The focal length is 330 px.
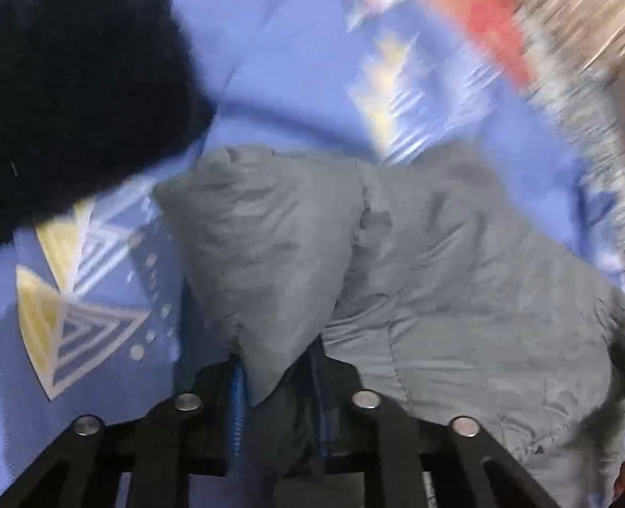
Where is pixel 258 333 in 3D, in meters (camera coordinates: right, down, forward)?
(-0.018, 0.026, 0.106)

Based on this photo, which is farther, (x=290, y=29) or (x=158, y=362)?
(x=290, y=29)

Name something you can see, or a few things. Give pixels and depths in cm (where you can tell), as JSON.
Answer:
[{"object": "blue bedsheet", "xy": [288, 41], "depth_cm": 22.3}, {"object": "dark navy fleece garment", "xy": [5, 95]}, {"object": "grey padded jacket", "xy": [450, 267], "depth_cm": 18.0}]

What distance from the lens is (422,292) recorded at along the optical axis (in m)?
0.17

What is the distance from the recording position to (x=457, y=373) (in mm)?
172

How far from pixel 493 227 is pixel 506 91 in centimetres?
21.5

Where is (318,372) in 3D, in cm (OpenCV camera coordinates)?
(0.2, 3.5, 9.3)

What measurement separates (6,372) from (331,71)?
302mm

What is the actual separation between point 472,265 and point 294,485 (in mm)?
158

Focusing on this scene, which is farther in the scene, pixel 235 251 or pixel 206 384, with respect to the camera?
pixel 235 251

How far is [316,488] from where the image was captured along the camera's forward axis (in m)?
0.12

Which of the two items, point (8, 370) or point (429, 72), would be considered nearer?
point (8, 370)

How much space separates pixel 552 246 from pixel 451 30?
23.3 cm

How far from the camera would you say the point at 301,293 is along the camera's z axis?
0.11m

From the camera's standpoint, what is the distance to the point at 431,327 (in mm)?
176

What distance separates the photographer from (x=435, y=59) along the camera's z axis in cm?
27.1

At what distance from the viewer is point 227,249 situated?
4.45 inches

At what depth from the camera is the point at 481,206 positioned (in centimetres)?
21.0
